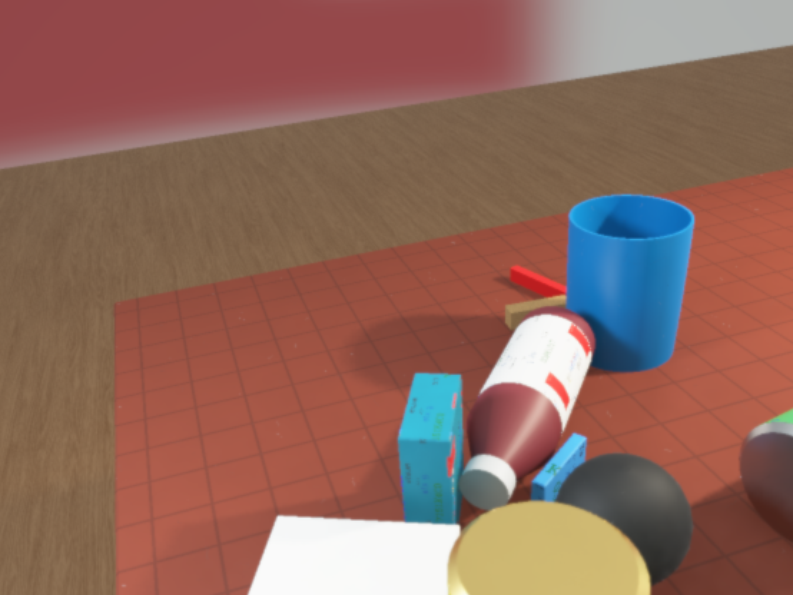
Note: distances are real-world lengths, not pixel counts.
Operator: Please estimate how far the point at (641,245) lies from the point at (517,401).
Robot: 15 cm
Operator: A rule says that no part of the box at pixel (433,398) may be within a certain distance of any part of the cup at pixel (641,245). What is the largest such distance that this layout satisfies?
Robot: 16 cm
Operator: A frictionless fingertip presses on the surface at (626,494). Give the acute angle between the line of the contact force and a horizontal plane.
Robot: 65 deg
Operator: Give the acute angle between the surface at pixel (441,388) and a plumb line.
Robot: 90 deg
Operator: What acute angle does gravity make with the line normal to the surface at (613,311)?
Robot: 89 deg
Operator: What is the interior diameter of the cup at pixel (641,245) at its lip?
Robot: 8 cm
